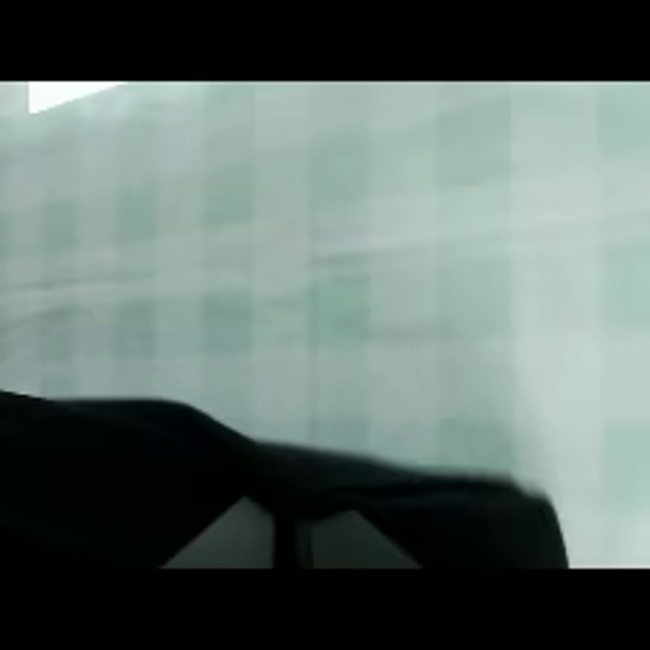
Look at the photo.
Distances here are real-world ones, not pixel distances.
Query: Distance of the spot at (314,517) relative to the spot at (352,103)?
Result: 0.314 m
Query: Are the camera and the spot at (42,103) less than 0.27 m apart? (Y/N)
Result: N
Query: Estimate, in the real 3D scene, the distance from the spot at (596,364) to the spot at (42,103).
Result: roughly 0.462 m
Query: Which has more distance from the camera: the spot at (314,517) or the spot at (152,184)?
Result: The spot at (152,184) is the farther one.
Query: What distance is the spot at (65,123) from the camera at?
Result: Its depth is about 0.525 m.
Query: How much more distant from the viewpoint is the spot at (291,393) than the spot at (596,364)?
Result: Estimated 0.086 m.
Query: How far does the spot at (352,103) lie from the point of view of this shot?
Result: Roughly 0.404 m from the viewpoint.
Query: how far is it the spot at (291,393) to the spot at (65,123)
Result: It comes to 0.296 m.
